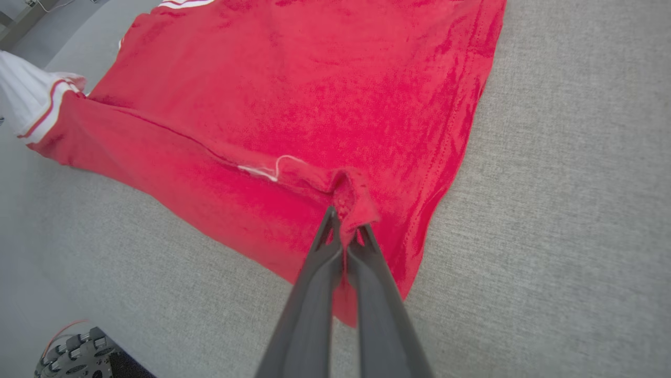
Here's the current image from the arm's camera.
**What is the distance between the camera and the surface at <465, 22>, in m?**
0.18 metres.

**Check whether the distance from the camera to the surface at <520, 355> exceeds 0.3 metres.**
No.

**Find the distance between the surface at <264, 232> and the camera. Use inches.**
7 inches.

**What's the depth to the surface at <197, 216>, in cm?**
20 centimetres.

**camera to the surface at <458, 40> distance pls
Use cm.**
18 centimetres.

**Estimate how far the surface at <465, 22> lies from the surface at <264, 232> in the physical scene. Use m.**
0.21 metres.

